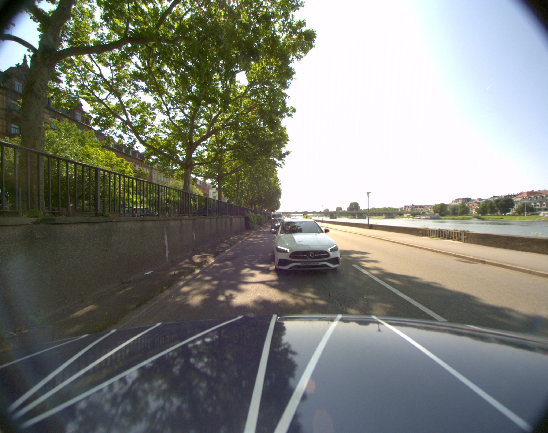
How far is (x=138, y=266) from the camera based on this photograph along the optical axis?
4748mm

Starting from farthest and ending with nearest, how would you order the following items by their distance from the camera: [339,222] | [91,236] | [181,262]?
[339,222] > [181,262] > [91,236]

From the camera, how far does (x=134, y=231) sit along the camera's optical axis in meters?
4.67

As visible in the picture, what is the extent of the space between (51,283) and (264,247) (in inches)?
317

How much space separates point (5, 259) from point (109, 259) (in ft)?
5.02

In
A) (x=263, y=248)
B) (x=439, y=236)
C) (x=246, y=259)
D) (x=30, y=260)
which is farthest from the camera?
(x=439, y=236)

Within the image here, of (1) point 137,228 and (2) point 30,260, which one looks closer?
(2) point 30,260

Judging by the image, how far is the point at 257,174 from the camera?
71.7ft

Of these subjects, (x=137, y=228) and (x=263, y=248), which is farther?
(x=263, y=248)

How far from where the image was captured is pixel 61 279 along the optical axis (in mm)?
3069

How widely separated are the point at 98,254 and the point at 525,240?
45.3 ft

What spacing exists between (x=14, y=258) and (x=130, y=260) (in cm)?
203

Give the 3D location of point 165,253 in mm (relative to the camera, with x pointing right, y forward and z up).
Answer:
(-3357, 5865, -1068)

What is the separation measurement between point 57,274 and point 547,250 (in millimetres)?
13866

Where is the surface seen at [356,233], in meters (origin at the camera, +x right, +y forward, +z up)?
(7.24, 17.19, -1.35)

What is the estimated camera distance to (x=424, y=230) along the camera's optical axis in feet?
42.5

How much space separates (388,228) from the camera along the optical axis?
17052 mm

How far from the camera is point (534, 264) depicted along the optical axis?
20.8 ft

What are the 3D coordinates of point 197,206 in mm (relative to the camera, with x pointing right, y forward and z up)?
(-3509, 8707, 557)

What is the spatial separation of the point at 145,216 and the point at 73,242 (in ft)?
6.81

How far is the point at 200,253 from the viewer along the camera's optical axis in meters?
8.26

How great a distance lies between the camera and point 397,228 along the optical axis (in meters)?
15.7

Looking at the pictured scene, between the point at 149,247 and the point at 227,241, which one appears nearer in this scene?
the point at 149,247
